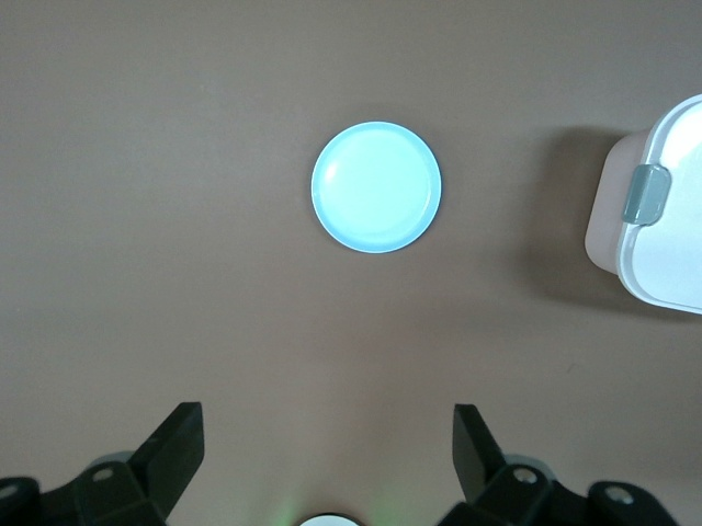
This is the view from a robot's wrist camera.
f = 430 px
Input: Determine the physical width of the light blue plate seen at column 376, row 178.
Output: About 18.5 cm, judging by the image.
